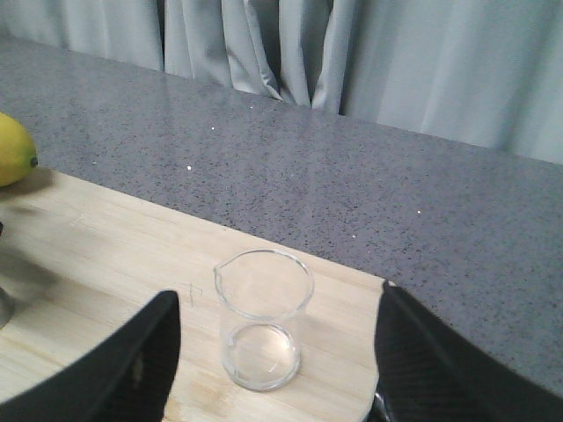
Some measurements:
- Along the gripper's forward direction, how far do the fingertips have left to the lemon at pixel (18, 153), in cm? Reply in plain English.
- The along-axis distance from the fingertips to the lemon at pixel (18, 153) works out to 22 cm.
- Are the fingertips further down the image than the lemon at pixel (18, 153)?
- Yes.
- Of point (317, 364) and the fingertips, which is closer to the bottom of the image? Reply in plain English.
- Point (317, 364) is nearer the bottom of the image than the fingertips.
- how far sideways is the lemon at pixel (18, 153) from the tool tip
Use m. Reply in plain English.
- The arm's lateral step to align the jaws with the lemon at pixel (18, 153) is 0.20 m to the left.
